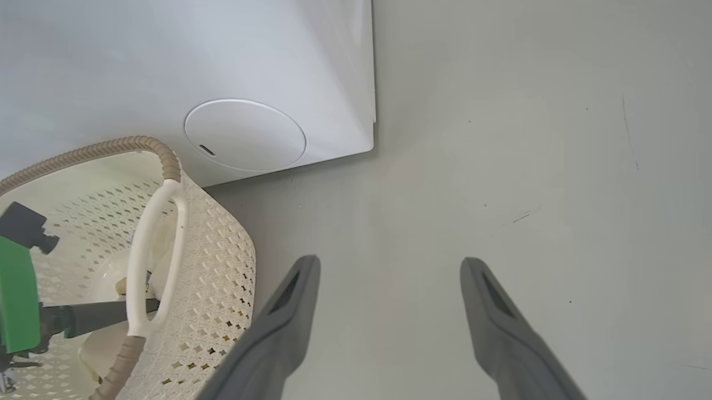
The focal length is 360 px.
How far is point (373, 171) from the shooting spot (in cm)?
36.3

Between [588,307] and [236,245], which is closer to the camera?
[588,307]

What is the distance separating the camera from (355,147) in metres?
0.35

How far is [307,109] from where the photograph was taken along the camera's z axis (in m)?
0.30

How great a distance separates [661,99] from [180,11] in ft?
1.25

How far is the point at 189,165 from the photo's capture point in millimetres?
364

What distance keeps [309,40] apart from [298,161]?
0.476ft

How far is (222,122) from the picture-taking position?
0.31m

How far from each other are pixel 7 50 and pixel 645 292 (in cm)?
47.1

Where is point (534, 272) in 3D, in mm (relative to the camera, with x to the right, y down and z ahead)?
(141, 57, 268)

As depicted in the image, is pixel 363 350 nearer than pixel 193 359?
No

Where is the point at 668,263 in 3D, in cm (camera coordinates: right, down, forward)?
(22.7, 4.6, 23.6)

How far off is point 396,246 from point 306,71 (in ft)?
0.54

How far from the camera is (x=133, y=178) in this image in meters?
0.33

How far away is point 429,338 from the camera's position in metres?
0.28

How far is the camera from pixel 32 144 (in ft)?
1.08

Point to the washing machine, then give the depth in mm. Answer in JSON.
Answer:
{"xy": [205, 35], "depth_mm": 236}

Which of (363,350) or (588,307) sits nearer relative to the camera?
(588,307)
